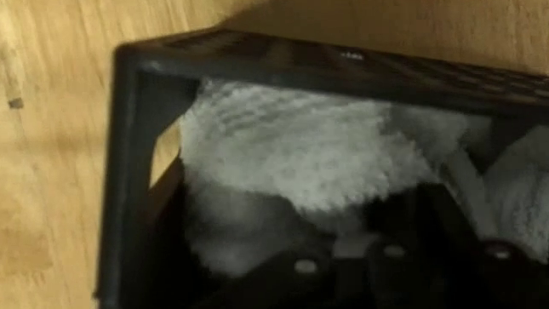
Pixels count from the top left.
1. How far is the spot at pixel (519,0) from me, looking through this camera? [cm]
23.1 cm
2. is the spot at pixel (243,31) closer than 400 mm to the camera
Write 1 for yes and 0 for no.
1
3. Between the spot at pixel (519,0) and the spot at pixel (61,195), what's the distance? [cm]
19.4 cm
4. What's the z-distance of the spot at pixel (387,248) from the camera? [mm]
127 mm
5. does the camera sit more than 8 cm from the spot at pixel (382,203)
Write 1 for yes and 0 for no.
1
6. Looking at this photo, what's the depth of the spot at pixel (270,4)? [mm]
234 mm
